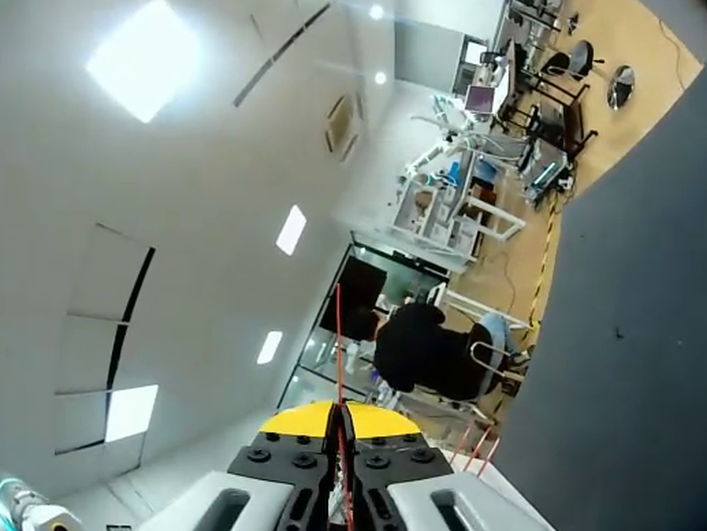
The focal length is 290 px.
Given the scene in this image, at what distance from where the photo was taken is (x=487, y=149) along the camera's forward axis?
230.4 centimetres

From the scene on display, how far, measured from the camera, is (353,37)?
2912 mm

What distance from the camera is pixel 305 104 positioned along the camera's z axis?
279.3cm

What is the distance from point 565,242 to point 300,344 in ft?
20.007

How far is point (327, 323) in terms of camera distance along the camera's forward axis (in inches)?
87.74

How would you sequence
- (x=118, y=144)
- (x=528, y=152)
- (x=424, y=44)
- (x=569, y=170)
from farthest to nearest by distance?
1. (x=424, y=44)
2. (x=528, y=152)
3. (x=569, y=170)
4. (x=118, y=144)

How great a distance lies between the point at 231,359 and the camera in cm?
349.5

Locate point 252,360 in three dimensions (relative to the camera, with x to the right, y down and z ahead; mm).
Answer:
(-1585, 1488, 4163)

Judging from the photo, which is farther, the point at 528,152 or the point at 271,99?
the point at 271,99

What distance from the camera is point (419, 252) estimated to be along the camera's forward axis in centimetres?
494.6

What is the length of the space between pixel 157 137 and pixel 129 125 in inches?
10.01

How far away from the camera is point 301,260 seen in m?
4.526

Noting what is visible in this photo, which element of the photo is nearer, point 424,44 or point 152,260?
point 152,260

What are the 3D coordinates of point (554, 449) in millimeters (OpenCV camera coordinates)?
(241, 211, 224)

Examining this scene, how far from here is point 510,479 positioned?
26.6cm

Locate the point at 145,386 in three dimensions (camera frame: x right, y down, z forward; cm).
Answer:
(-187.9, 108.2, 194.1)

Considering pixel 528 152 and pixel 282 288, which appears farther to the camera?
pixel 282 288

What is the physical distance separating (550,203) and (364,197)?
3.373 m

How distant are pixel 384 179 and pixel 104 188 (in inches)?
173.43

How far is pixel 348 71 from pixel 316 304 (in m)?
4.552

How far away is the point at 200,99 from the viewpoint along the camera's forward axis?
1.534 m

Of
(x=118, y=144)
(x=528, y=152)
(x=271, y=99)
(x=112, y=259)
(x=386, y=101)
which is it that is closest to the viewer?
(x=118, y=144)

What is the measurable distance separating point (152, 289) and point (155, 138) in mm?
1118
